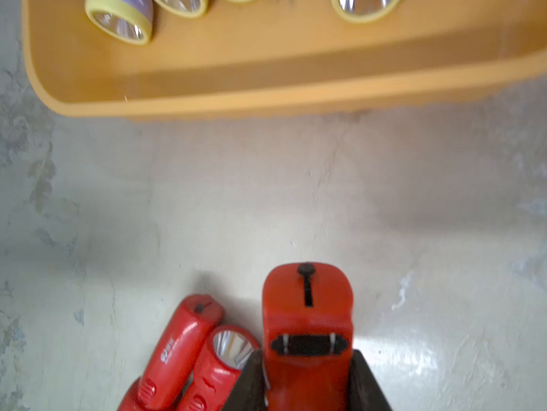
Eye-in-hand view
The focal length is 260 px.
The gap between the jaw tips and the red flashlight at x=199, y=314 is about 5.6 inches.
Measured from the fingertips, the yellow tray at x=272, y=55 is 8.3 inches away.
